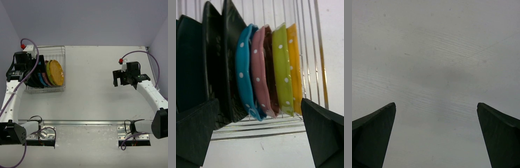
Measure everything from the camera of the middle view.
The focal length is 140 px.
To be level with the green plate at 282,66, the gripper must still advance 0.074 meters.
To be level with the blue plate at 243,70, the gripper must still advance 0.061 meters.
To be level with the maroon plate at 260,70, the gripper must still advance 0.067 meters.
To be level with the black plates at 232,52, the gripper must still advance 0.084 meters.
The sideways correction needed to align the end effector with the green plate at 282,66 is 0.033 meters right.
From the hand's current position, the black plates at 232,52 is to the left.
